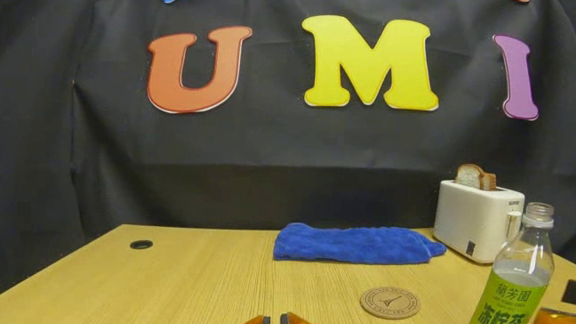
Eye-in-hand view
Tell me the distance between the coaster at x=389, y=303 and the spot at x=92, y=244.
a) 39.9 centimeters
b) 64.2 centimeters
b) 64.2 centimeters
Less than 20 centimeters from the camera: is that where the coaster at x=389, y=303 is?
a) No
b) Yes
a) No
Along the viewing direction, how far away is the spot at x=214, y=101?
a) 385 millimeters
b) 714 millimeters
b) 714 millimeters
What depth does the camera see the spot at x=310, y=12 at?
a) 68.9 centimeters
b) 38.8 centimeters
a) 68.9 centimeters
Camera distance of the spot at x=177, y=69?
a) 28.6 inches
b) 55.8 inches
a) 28.6 inches
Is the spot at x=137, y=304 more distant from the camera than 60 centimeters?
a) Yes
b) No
b) No
